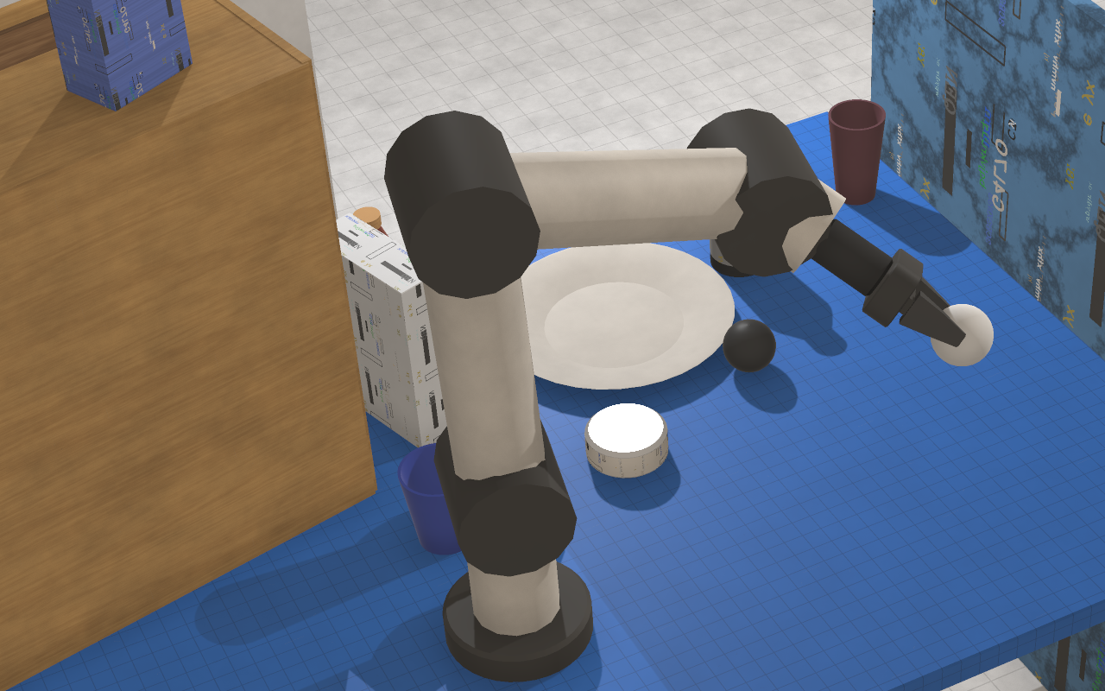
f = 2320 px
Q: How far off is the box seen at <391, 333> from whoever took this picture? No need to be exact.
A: 2.3 metres
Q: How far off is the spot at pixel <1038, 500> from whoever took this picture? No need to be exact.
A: 2.3 metres
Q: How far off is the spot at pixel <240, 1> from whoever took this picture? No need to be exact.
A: 3.4 metres
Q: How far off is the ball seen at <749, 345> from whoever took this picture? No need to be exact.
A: 2.4 metres
